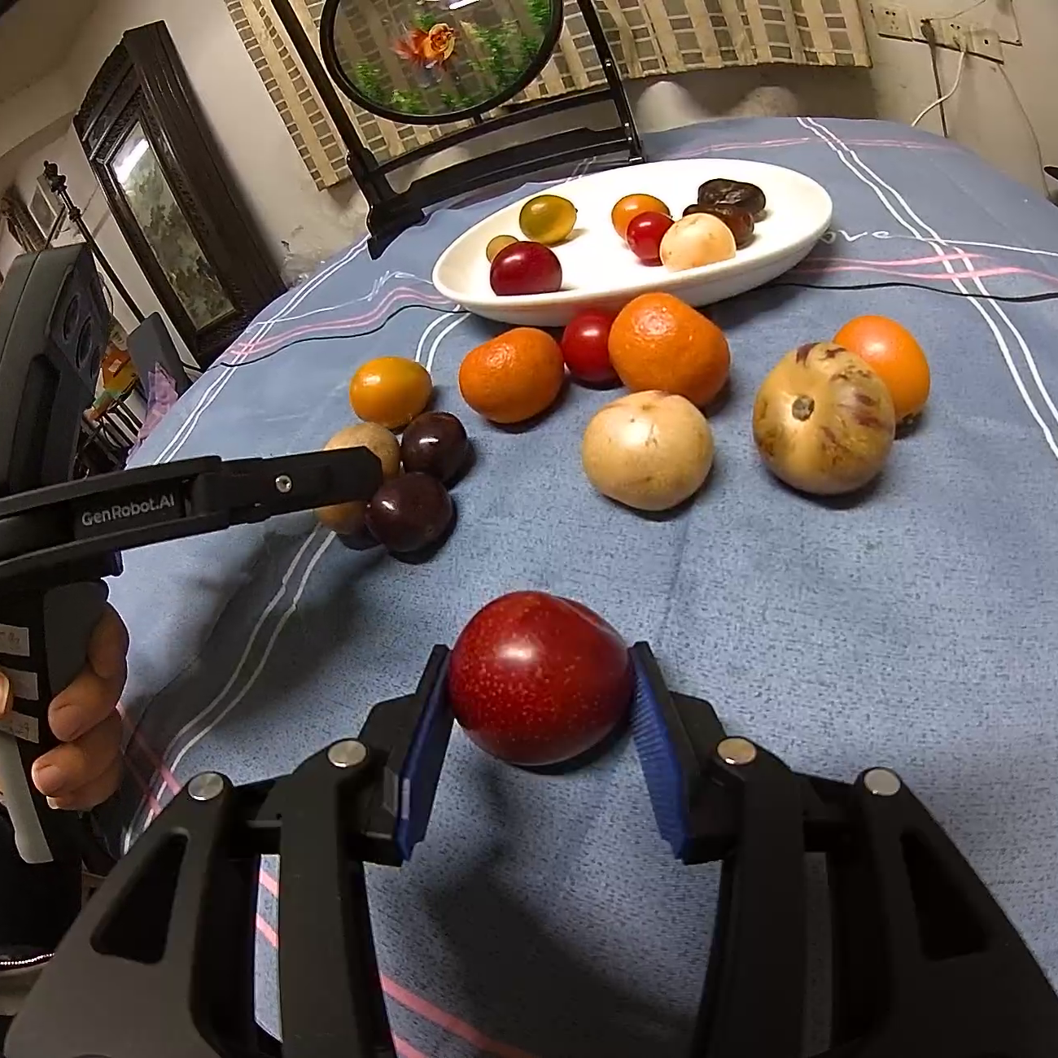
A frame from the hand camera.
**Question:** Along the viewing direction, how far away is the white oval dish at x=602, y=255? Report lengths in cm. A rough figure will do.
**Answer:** 29 cm

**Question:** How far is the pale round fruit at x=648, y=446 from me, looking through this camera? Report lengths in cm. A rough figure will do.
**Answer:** 14 cm

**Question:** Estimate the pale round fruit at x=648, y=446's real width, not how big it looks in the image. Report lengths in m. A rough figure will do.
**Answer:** 0.04 m

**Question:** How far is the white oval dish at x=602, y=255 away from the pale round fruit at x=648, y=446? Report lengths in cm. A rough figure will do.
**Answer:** 21 cm

